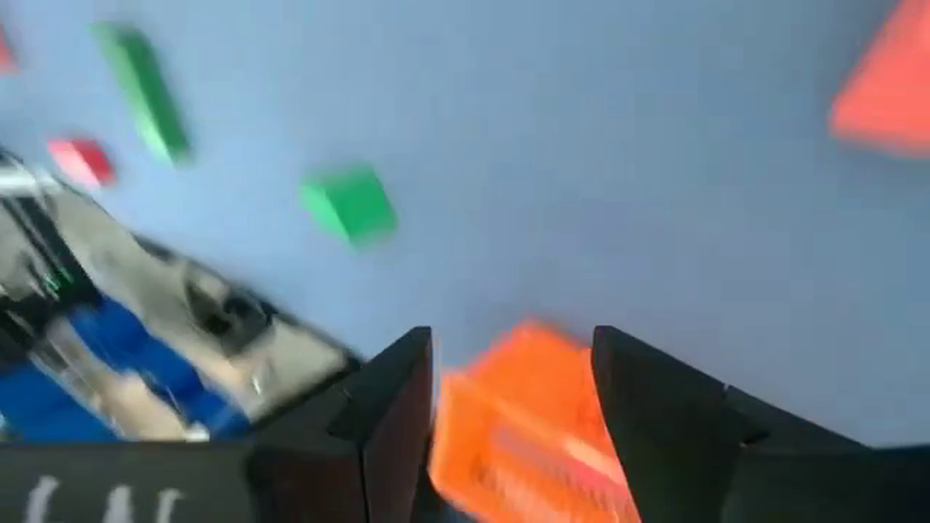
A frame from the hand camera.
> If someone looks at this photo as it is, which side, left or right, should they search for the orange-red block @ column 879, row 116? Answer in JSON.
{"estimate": "right"}
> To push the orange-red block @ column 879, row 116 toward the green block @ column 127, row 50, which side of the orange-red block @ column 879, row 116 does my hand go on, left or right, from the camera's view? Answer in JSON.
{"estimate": "right"}
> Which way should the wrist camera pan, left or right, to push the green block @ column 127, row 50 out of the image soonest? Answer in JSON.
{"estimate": "right"}
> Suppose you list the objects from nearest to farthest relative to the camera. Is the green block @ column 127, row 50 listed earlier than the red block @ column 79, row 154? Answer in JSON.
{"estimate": "yes"}
